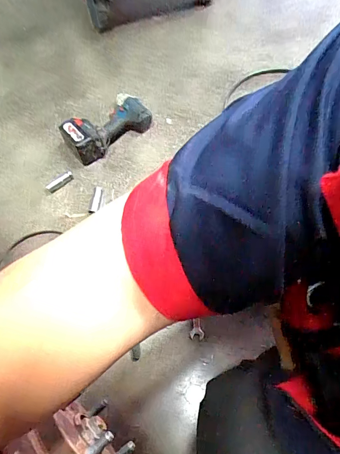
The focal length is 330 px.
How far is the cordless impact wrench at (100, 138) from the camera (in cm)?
95.3
